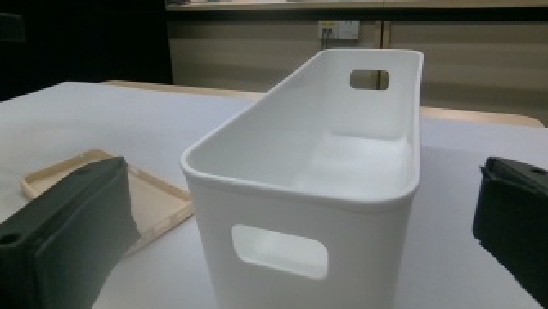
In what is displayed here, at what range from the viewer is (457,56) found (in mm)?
1372

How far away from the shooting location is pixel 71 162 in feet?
1.18

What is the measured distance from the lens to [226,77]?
177.6cm

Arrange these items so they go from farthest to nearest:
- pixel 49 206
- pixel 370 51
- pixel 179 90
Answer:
1. pixel 179 90
2. pixel 370 51
3. pixel 49 206

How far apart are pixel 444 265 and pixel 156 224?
19.9 centimetres

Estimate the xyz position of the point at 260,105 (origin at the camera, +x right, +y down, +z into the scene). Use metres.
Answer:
(-0.008, -0.032, 0.227)

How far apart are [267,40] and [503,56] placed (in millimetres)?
944

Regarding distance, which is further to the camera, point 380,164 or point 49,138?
point 49,138

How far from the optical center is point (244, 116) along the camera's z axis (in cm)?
20.7

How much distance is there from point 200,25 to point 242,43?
0.24 meters

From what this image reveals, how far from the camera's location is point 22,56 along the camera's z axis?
1.40m

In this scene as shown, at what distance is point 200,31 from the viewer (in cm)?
171.6

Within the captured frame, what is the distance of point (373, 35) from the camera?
144.9 centimetres

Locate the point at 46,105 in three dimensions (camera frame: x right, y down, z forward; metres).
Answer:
(-0.363, -0.079, 0.555)

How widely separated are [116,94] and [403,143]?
0.47m

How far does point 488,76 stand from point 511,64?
0.08 metres

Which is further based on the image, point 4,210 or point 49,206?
point 4,210

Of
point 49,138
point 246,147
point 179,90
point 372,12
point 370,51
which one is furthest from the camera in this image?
point 372,12

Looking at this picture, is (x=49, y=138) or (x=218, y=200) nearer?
(x=218, y=200)

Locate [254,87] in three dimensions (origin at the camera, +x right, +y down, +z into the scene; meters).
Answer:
(-0.098, -0.332, 1.743)

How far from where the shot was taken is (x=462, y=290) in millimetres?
211

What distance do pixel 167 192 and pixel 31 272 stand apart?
0.871 ft

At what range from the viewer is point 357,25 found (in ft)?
4.69
